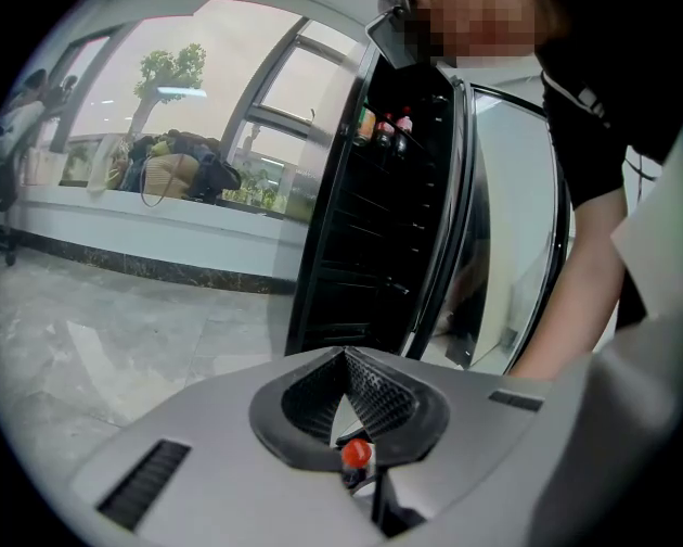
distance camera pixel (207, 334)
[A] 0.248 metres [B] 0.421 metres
[B]
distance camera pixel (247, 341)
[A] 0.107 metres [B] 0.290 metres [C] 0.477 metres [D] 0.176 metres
[C]
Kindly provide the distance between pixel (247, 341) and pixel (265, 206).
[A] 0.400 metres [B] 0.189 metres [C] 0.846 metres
[C]
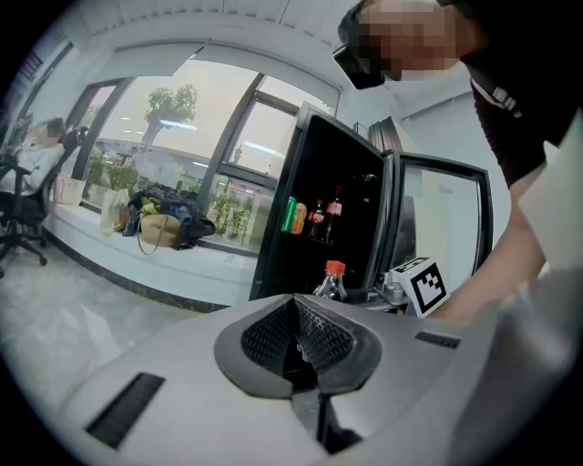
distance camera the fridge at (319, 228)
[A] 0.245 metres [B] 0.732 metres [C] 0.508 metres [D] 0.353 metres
[C]
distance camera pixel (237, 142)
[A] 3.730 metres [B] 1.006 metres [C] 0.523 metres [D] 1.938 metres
[B]
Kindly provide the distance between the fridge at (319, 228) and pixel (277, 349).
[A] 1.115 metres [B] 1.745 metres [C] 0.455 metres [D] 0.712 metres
[C]
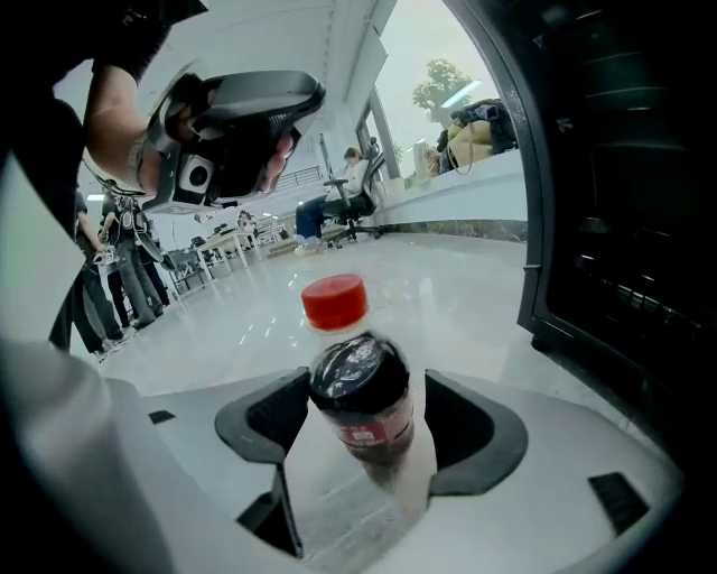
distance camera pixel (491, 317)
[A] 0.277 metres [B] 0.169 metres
[A]
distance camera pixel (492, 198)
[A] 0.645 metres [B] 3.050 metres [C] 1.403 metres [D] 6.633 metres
[A]
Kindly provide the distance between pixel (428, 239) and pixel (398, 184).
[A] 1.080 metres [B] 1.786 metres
[A]
